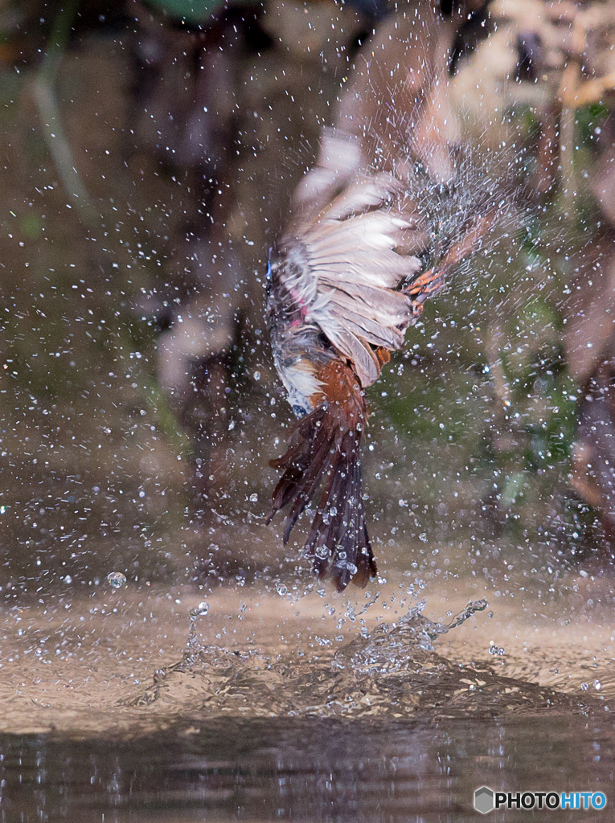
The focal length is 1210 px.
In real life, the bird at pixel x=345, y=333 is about 5.7in long.
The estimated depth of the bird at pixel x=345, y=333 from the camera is 16.1in.
